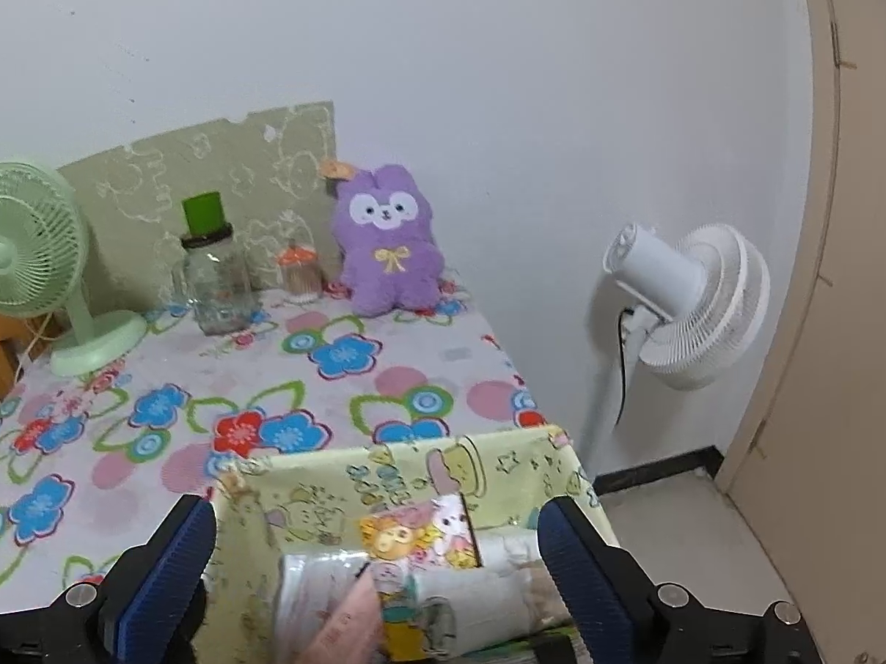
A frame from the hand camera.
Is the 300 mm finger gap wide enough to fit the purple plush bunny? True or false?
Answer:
True.
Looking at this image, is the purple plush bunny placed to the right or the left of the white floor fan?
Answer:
Left.
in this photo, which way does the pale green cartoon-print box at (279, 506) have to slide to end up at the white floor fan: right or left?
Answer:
Right.
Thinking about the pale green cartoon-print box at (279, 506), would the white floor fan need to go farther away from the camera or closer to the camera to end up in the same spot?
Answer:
Closer.
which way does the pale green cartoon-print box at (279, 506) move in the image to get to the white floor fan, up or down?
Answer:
Up.
